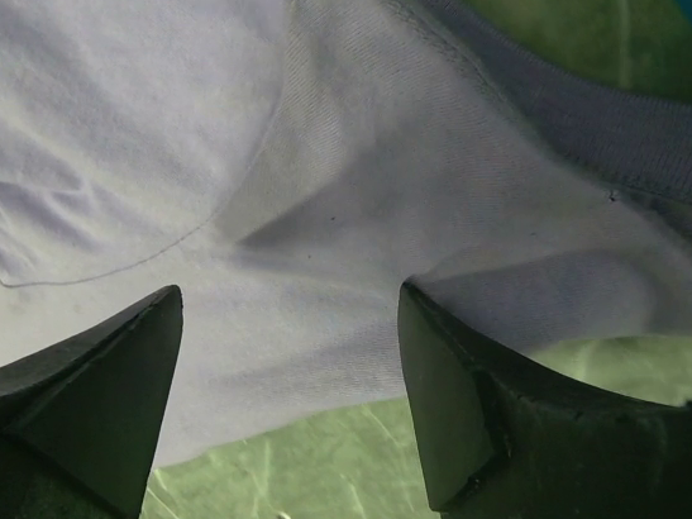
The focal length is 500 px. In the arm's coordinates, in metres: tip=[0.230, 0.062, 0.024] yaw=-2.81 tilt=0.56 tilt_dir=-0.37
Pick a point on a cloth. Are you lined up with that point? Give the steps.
Cloth: at (272, 125)
Going straight down, the gripper lands at: (309, 274)
Gap right in the image ~ -0.011 m
Gap up in the image ~ 0.047 m
Image right, in the arm's axes = (cos(yaw), sin(yaw)) = (cos(-2.81), sin(-2.81)) = (-0.946, -0.326)
Image up, in the arm's axes = (-sin(yaw), cos(yaw)) = (0.326, -0.946)
Move = gap right * image right + gap up * image up = -0.011 * (-0.946, -0.326) + 0.047 * (0.326, -0.946) = (0.026, -0.041) m
Goal = tip + move = (0.230, 0.062) + (0.026, -0.041) = (0.256, 0.021) m
Length of the move = sqrt(0.026**2 + (-0.041)**2) = 0.049 m
Lined up (within 0.02 m)? 0.049 >= 0.02, so no
